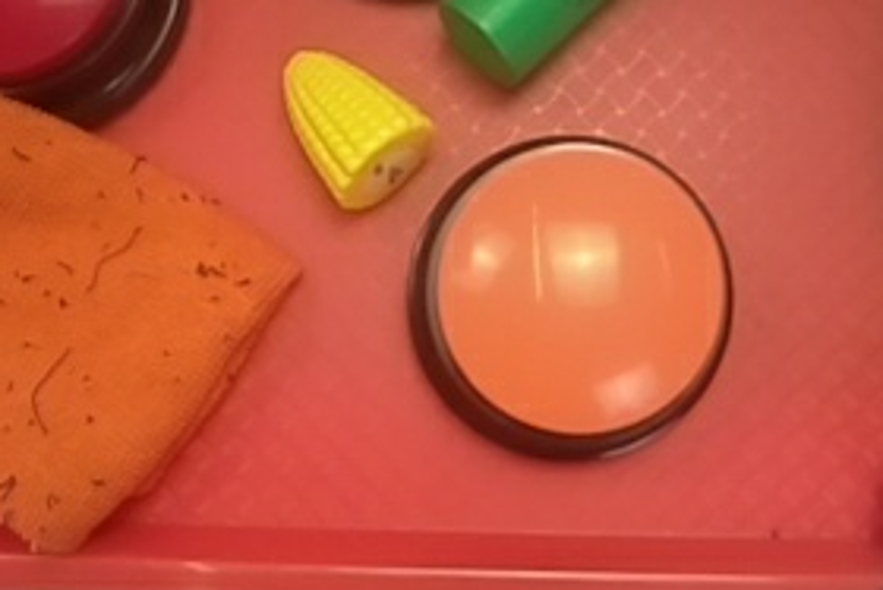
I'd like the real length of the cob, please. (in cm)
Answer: 4.3
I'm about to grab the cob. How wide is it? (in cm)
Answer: 2.8
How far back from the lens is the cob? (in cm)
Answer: 25.9
